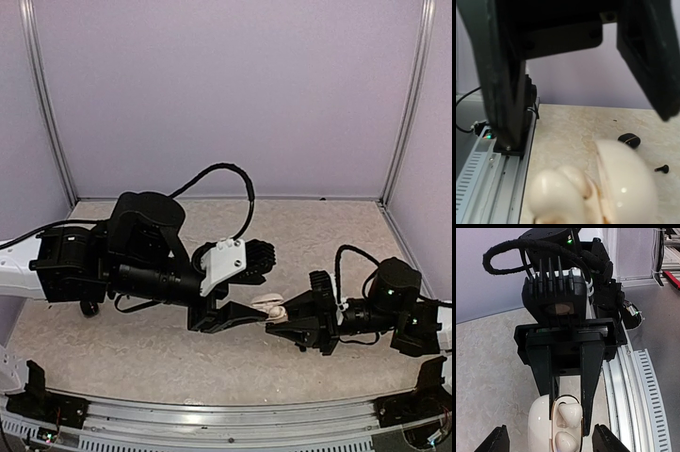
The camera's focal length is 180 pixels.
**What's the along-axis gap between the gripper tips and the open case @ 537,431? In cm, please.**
Roughly 0.8 cm.

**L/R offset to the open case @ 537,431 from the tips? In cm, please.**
0.8 cm left to line up with the open case @ 537,431.

